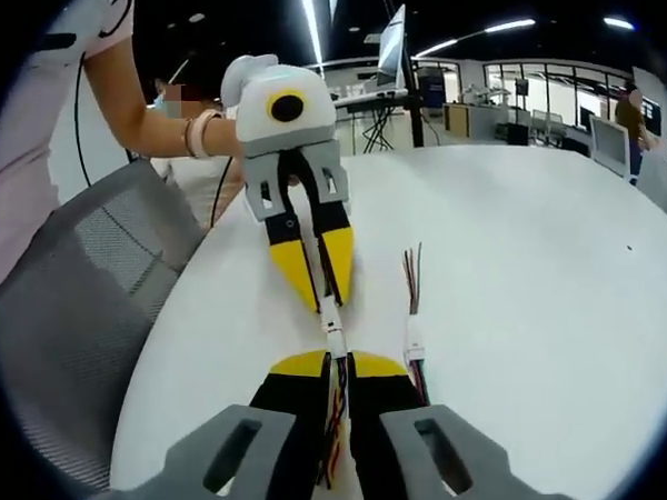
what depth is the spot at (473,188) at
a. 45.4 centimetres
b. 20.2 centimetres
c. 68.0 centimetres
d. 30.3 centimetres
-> d.
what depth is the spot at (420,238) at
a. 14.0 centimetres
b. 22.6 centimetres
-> b.
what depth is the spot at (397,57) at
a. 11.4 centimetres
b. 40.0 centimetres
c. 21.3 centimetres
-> b.
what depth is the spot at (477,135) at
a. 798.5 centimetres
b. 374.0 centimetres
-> b.
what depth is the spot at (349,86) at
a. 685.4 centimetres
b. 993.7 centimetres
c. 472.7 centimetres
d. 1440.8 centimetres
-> c.
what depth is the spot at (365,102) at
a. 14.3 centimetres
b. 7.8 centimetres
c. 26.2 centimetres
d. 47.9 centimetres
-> d.
